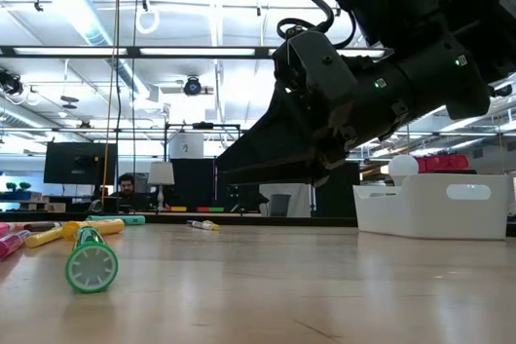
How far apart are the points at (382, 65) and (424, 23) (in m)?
0.043
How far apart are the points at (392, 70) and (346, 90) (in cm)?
9.5
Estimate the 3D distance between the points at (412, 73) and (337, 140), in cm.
7.1
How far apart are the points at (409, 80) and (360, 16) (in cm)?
6.7
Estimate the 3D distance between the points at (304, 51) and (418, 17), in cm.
11.2
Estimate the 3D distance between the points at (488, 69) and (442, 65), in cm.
6.1
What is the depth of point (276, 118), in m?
0.240
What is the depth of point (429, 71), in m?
0.233
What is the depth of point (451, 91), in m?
0.239
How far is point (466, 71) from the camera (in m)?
0.233
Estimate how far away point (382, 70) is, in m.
0.241
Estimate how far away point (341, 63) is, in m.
0.178
